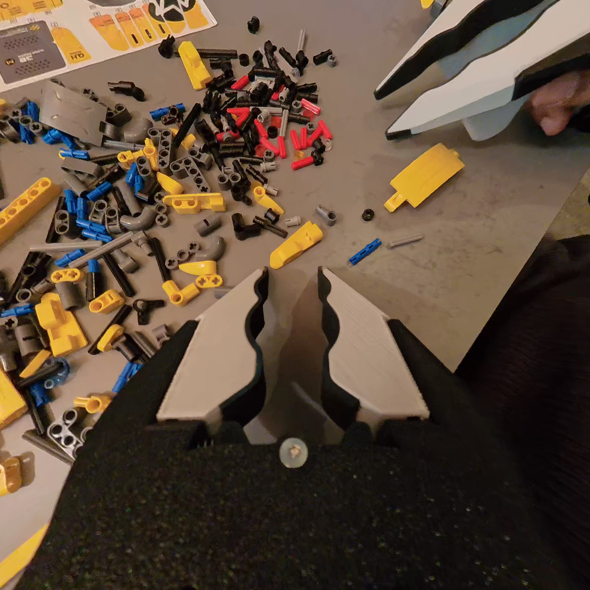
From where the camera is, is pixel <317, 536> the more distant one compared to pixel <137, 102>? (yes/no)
no
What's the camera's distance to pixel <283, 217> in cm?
It's about 16.5cm away.
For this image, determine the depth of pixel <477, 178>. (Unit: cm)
18.3cm from the camera.
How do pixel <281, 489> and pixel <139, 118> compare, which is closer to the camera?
Pixel <281, 489> is nearer.
